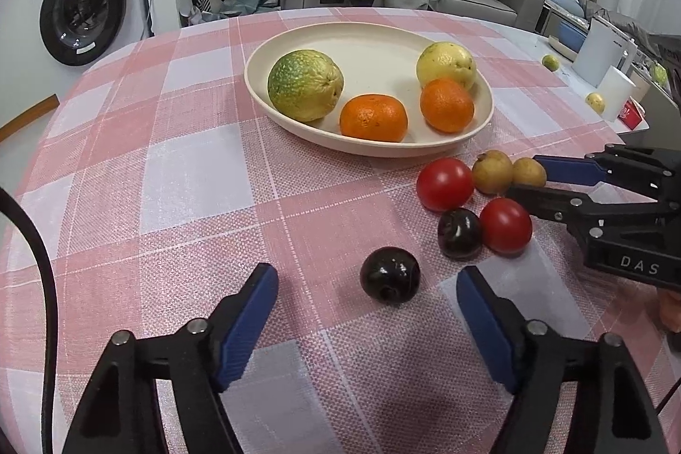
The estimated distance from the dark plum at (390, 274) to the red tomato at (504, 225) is 0.065 metres.
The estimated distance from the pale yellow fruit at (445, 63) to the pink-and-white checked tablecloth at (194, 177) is 0.186 metres.
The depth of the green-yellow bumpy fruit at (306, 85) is 0.154 metres.
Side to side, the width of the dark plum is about 0.025 metres.
